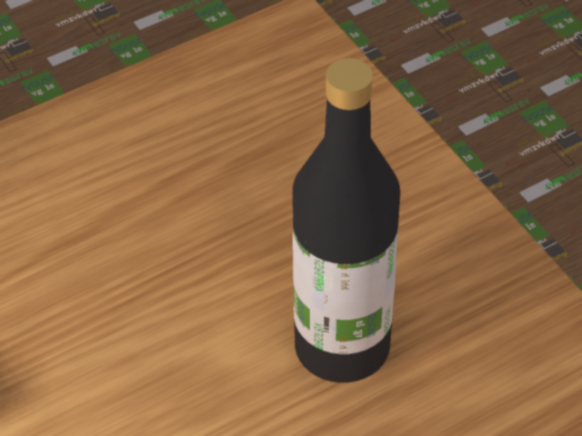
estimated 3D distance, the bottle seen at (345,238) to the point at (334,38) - 42.2 cm
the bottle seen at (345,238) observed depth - 109.6 cm
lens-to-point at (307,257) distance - 113.1 cm
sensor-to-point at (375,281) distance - 114.4 cm
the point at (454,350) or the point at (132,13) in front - the point at (454,350)
